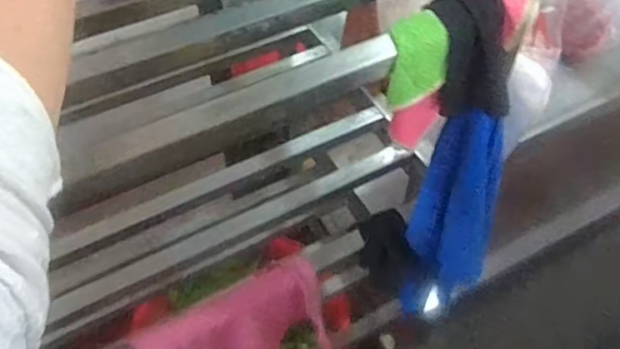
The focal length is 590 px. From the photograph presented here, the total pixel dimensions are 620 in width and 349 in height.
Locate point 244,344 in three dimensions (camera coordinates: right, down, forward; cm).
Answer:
(-7.8, 20.3, 73.8)

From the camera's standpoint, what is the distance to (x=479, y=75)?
52.0cm

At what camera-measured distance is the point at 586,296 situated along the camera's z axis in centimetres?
176.6

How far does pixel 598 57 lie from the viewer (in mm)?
1037

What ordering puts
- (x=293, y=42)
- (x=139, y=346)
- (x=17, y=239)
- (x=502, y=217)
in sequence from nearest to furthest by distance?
(x=17, y=239)
(x=139, y=346)
(x=293, y=42)
(x=502, y=217)

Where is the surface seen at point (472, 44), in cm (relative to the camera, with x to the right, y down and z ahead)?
(14.5, -11.7, 51.2)

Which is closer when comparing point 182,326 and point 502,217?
point 182,326

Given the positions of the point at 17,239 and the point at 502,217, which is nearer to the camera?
the point at 17,239

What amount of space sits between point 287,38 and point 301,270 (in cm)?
35.6

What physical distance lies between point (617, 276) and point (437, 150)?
1.386 metres

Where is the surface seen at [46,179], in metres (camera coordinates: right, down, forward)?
(-0.143, 0.002, 0.326)

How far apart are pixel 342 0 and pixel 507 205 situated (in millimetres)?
1192

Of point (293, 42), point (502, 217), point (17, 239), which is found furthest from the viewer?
point (502, 217)

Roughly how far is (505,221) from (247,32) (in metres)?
1.249

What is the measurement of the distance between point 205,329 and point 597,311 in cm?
145.2

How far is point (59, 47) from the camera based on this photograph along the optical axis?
366 mm

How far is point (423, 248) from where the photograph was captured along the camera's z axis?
2.540ft

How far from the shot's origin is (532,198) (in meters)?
1.572

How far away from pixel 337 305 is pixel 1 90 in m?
0.943

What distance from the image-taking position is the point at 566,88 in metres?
1.027

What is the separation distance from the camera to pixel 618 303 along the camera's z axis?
174.9 cm

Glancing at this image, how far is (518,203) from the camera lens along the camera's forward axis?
62.24 inches
